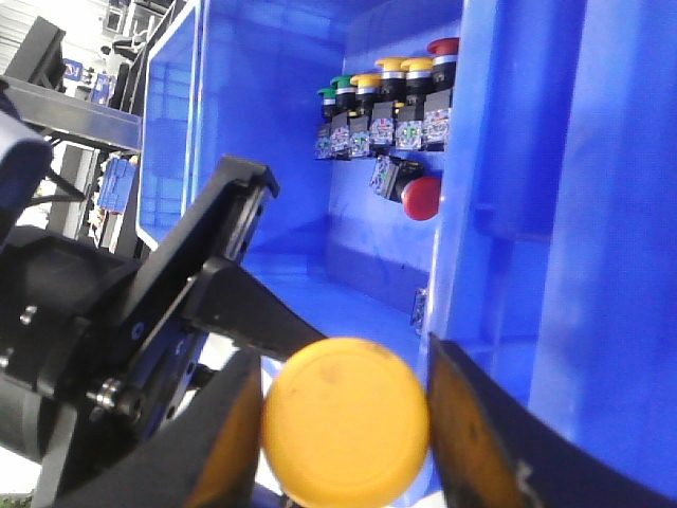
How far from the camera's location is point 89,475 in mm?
141

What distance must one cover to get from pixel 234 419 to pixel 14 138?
85 mm

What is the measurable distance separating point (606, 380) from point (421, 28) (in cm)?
39.2

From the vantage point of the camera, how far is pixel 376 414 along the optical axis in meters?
0.10

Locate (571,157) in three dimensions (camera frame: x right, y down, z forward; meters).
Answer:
(0.058, -0.022, 0.133)

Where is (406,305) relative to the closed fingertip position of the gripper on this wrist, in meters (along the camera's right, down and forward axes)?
(0.055, 0.023, 0.335)

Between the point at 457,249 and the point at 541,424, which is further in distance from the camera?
the point at 457,249

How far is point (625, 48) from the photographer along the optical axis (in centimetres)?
12.6

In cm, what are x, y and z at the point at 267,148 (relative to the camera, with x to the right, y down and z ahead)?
(-8.3, -10.3, 56.6)

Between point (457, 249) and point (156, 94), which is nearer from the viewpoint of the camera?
point (457, 249)

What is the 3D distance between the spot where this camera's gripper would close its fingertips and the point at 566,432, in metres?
0.06

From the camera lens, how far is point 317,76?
580 mm

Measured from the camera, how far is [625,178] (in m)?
0.13

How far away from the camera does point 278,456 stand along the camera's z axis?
3.88 inches

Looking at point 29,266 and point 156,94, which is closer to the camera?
point 29,266

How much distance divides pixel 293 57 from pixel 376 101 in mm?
150

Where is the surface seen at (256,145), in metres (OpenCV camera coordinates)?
(-0.093, -0.105, 0.561)

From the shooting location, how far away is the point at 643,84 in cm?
12.6

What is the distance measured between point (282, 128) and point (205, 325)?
444mm

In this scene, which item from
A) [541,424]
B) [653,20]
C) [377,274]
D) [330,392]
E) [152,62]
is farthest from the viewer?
[152,62]

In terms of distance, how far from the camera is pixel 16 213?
0.416 ft

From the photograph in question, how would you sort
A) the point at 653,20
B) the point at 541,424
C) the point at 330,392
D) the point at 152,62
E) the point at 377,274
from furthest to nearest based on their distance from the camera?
1. the point at 152,62
2. the point at 377,274
3. the point at 653,20
4. the point at 330,392
5. the point at 541,424

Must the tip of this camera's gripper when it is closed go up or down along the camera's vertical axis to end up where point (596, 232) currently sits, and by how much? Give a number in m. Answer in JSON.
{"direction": "up", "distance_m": 0.034}

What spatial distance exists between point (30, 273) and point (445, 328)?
0.397 feet

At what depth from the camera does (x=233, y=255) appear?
0.553 feet

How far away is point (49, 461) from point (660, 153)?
0.17 m

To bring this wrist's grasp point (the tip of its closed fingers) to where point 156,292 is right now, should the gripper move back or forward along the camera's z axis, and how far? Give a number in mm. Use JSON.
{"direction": "forward", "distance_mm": 31}
